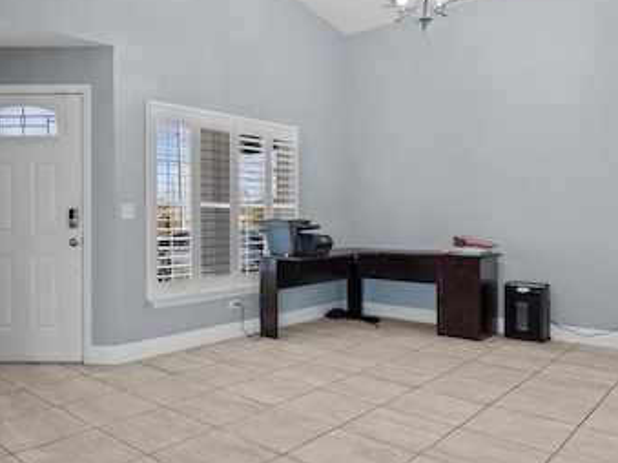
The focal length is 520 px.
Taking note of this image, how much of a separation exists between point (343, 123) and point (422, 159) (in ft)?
3.52

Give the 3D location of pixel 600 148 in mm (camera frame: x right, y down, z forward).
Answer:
(2461, -726, 4954)

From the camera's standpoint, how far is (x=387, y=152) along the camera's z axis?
609 centimetres

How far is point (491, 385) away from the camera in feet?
12.5

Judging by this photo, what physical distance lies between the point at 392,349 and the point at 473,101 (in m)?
2.63

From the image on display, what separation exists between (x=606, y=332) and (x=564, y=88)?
218 cm

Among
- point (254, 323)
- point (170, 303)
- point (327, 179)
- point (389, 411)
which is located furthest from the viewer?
point (327, 179)

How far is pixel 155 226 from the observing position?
4.21m

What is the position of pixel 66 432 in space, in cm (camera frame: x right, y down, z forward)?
(-132, 109, 270)

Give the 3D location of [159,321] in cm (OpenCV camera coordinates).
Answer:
(-126, 75, 426)

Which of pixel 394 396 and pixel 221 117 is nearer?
pixel 394 396

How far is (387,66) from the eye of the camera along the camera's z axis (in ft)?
19.9

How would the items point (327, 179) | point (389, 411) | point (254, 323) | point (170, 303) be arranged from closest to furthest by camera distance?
point (389, 411) < point (170, 303) < point (254, 323) < point (327, 179)

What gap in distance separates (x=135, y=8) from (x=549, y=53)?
147 inches

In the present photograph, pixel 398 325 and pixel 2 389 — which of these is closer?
pixel 2 389

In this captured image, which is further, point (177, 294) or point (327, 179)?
point (327, 179)

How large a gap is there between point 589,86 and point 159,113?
3.74m

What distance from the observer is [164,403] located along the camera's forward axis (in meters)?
3.19

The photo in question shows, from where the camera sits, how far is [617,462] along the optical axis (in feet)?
8.99

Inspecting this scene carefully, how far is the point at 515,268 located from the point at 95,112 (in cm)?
411

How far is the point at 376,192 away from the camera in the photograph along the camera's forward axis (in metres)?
6.17

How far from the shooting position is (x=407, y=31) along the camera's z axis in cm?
590

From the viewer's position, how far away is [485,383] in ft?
12.7
